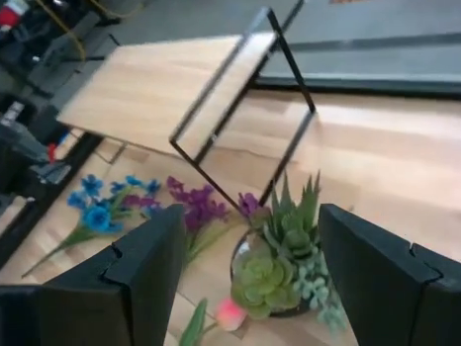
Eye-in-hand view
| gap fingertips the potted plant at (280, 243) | 20.0 cm |
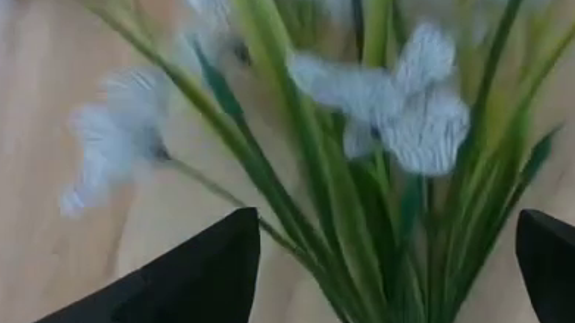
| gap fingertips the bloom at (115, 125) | 9.9 cm |
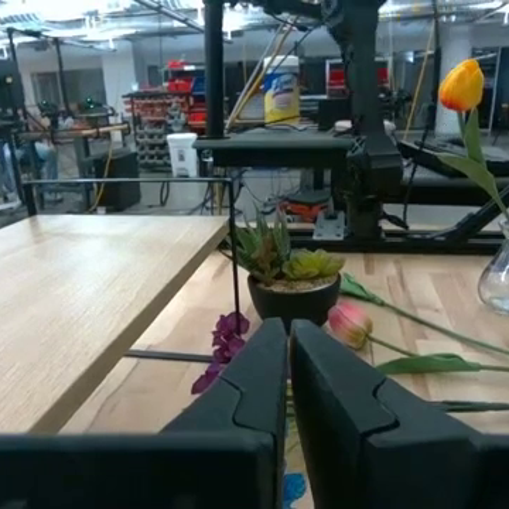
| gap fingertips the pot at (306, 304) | 38.6 cm |
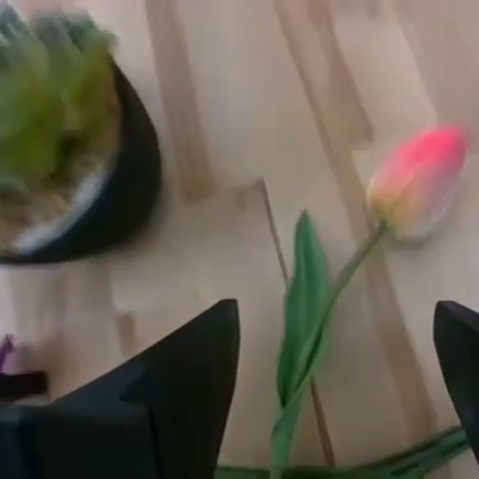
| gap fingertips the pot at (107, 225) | 11.7 cm |
